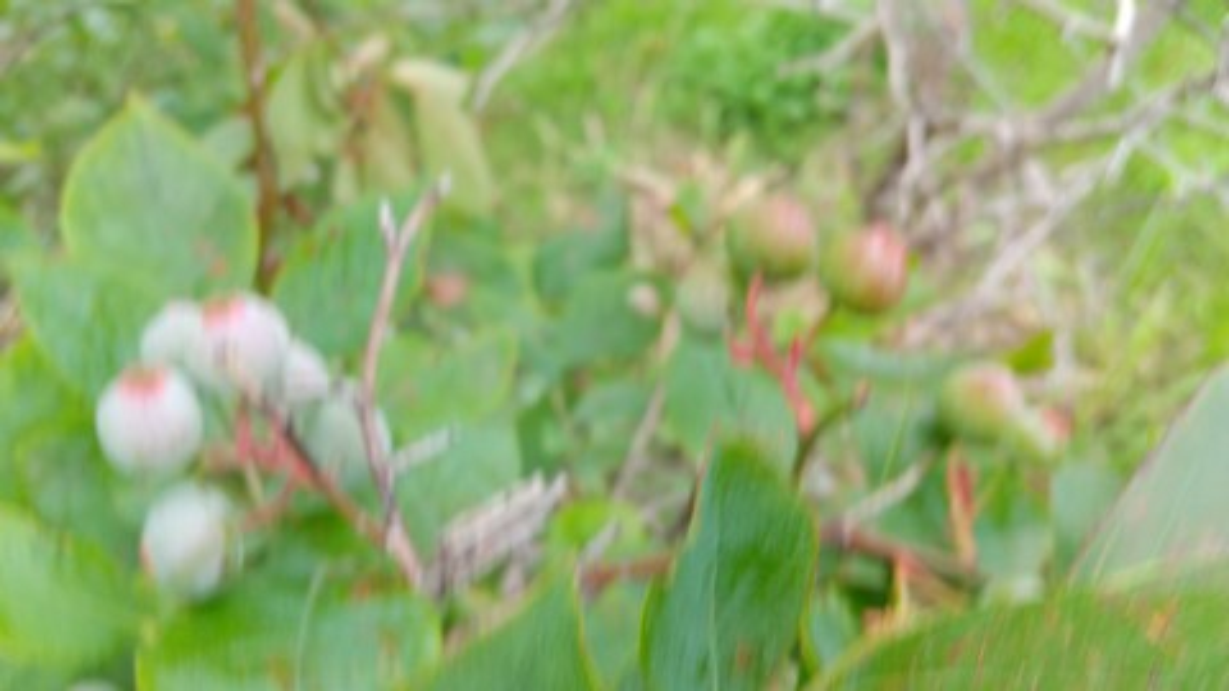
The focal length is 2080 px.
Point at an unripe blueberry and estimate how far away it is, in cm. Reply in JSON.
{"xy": [188, 541], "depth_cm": 19.2}
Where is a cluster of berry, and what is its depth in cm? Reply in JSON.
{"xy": [177, 423], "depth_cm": 19.5}
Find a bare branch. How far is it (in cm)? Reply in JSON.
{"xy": [492, 533], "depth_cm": 19.6}
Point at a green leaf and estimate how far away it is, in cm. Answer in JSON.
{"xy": [157, 208], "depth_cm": 23.1}
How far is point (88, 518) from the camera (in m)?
0.21
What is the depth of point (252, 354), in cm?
19.6
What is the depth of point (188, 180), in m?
0.23
